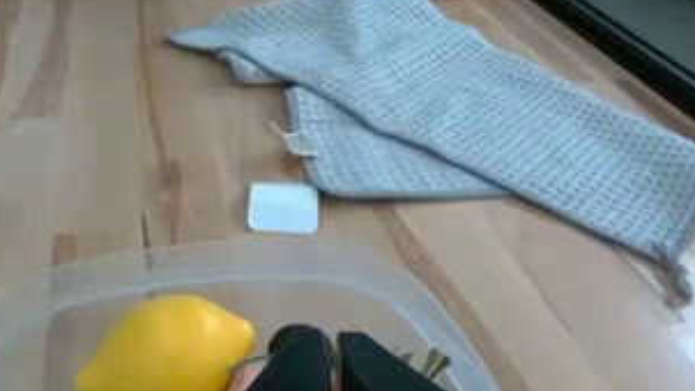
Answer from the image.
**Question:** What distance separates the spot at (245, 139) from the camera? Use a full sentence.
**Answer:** In this image, the depth of the spot at (245, 139) is roughly 454 mm.

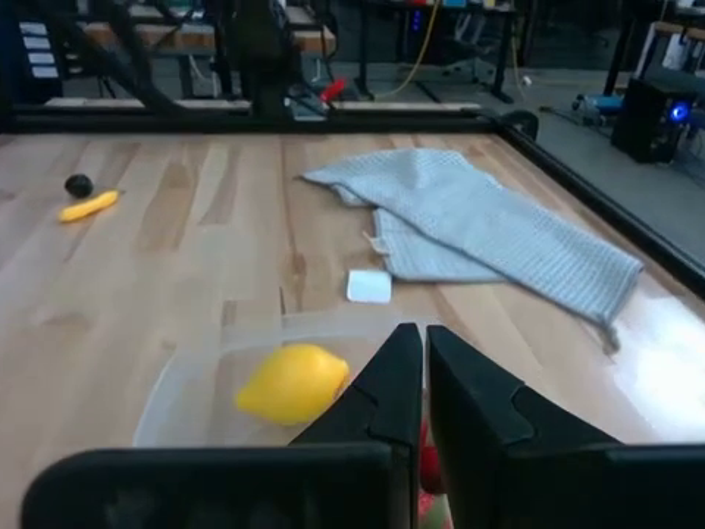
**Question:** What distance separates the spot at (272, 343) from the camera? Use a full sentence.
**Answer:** In this image, the depth of the spot at (272, 343) is roughly 343 mm.

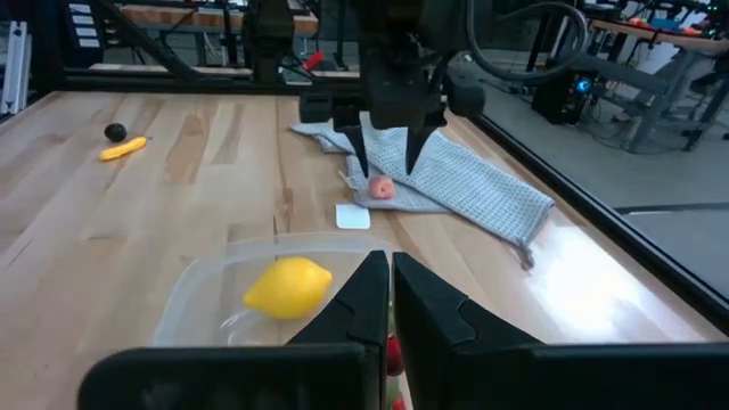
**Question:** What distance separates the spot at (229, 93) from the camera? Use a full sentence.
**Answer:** In this image, the depth of the spot at (229, 93) is roughly 702 mm.

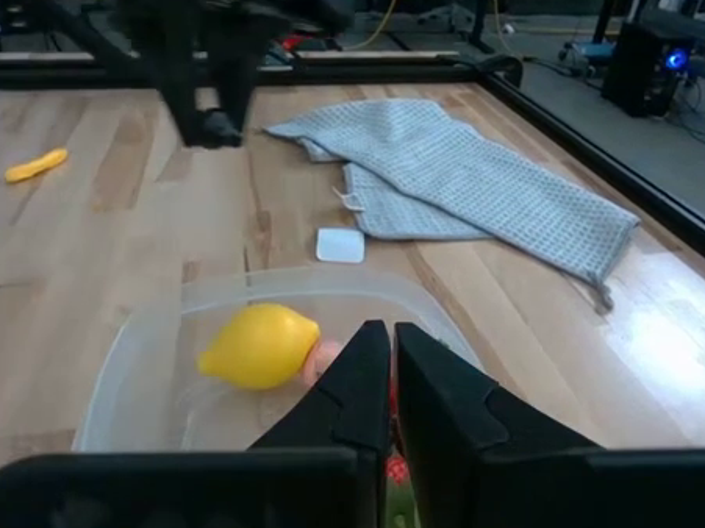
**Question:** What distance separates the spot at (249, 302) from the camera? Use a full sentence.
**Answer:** In this image, the depth of the spot at (249, 302) is roughly 336 mm.

